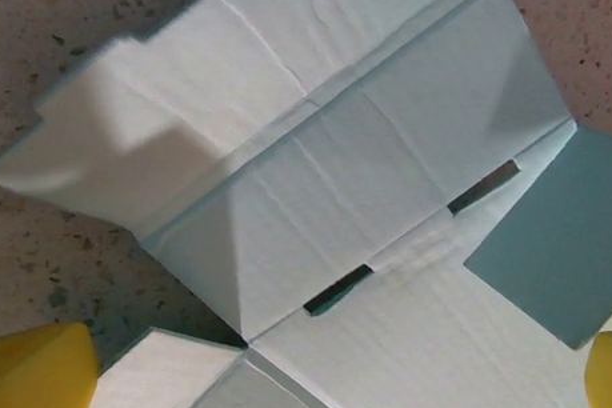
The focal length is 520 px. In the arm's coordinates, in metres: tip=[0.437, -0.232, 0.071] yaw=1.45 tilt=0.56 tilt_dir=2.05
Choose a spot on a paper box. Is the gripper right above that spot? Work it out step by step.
Paper box: pixel (346, 150)
Where the gripper would land: (264, 278)
Offset right in the picture ≈ 0.017 m
Offset up in the picture ≈ 0.032 m
Picture right, in the arm's axes = (cos(yaw), sin(yaw)) = (cos(1.45), sin(1.45)) = (0.121, 0.993)
Picture up, in the arm's axes = (-sin(yaw), cos(yaw)) = (-0.993, 0.121)
Move = offset right × picture right + offset up × picture up = 0.017 × (0.121, 0.993) + 0.032 × (-0.993, 0.121) = (-0.030, 0.021) m
Target = tip + move = (0.437, -0.232) + (-0.030, 0.021) = (0.407, -0.211) m
Distance to move = √((-0.030)² + 0.021²) = 0.037 m
Lined up (within 0.02 m)? 0.037 ≥ 0.02, so no
